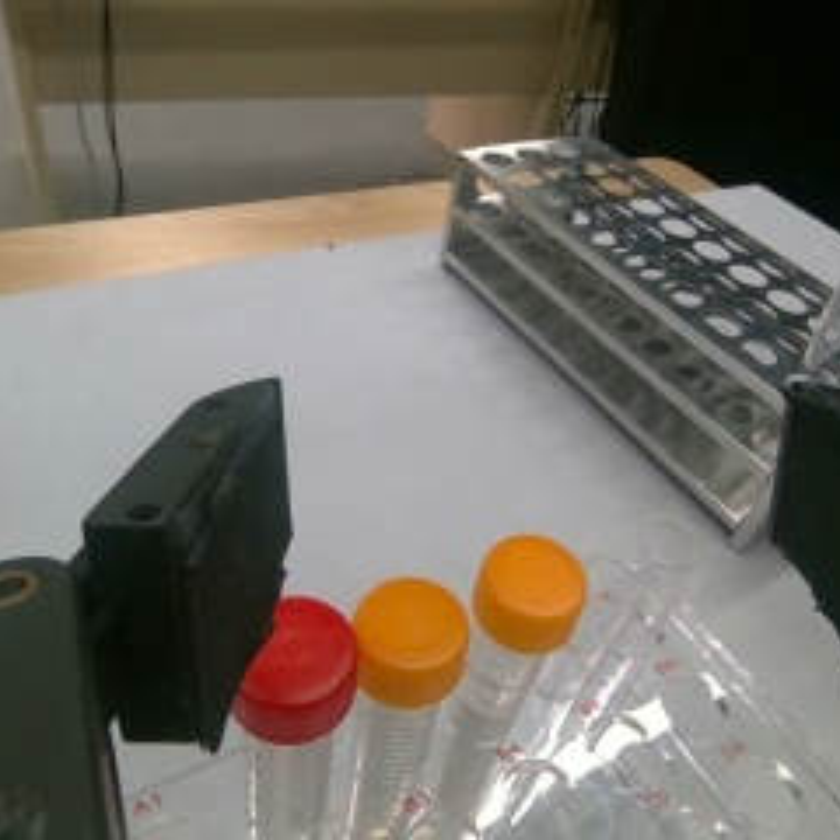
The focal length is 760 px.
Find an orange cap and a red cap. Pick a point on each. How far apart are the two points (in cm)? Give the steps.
Orange cap: pixel (411, 624), depth ≈ 13.1 cm
Red cap: pixel (299, 691), depth ≈ 11.3 cm
Offset in the image plane ≈ 1.7 cm
Depth offset = 13.1 - 11.3 = 1.8 cm
Total distance = √(offset in the image plane² + depth offset²) = √(1.7² + 1.8²) = 2.5 cm
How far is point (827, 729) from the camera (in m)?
0.267
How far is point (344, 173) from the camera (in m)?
2.181
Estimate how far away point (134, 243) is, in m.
0.465
